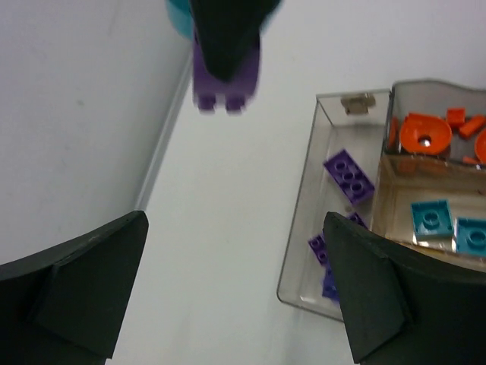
Q: Should the purple brick near (317,243) go down or up in the frame in order to reach the dark purple lego near (355,184)?
A: up
Q: State which way the tray near (348,123) must move sideways for it to be horizontally centred in the photo.
A: left
Q: With fingers that open to 0.01 m, is the dark purple lego near (355,184) too wide for the gripper to close around it?
A: yes
Q: Is the dark purple lego near (355,184) down or up from the tray near (348,123), going by the image?
A: down
